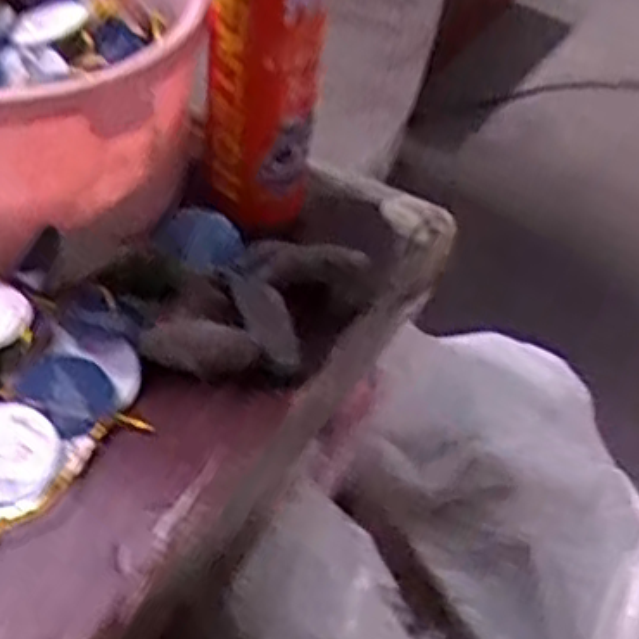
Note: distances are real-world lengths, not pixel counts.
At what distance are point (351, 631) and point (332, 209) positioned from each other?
0.266 metres

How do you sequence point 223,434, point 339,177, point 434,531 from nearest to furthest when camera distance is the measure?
1. point 223,434
2. point 339,177
3. point 434,531

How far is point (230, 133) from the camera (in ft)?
1.923

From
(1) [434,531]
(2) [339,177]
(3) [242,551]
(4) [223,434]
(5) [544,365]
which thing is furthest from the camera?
(5) [544,365]

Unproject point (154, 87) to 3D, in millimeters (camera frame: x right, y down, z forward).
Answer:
(-88, -123, 517)

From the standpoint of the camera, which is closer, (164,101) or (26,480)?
(26,480)

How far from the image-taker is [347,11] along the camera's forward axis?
1.274 metres

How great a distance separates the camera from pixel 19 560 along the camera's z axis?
1.461 ft

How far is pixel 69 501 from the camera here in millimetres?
470

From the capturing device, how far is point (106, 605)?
431 mm

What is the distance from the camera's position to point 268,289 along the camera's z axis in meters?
0.541

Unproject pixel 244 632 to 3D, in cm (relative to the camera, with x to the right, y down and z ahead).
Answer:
(-4.4, 18.4, 55.3)

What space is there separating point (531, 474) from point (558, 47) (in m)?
1.285

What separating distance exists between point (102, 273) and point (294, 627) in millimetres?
234

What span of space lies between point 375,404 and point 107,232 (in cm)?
23.0

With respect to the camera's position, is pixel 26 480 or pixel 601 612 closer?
pixel 26 480

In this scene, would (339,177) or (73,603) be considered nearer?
(73,603)

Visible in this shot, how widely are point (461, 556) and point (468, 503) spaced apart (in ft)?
0.161

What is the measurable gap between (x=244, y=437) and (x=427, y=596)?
0.303m

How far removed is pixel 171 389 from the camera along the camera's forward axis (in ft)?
1.719

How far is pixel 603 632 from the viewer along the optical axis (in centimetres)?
66.6

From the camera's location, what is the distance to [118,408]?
1.672 feet

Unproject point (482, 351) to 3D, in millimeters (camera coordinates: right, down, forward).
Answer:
(136, 28, 826)
